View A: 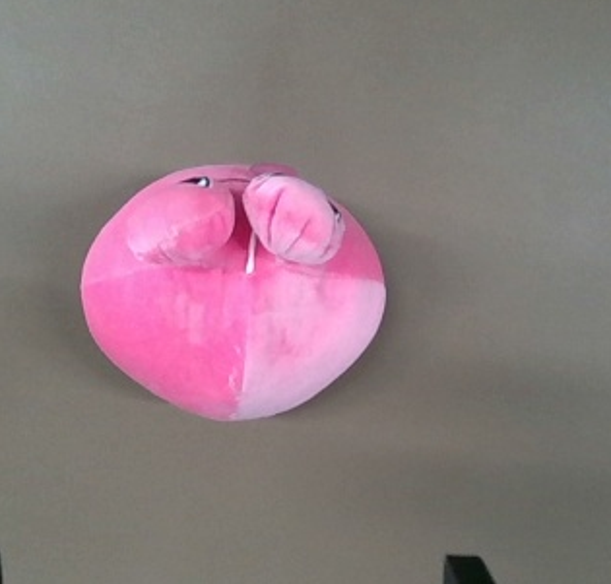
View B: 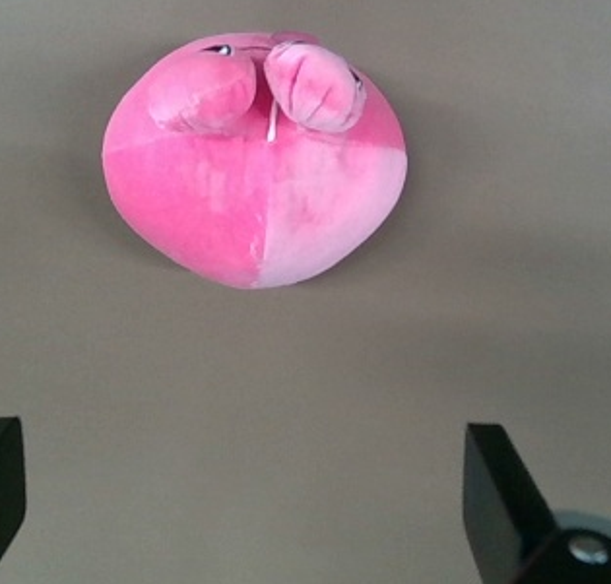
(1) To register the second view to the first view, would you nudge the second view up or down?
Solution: down
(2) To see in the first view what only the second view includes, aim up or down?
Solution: down
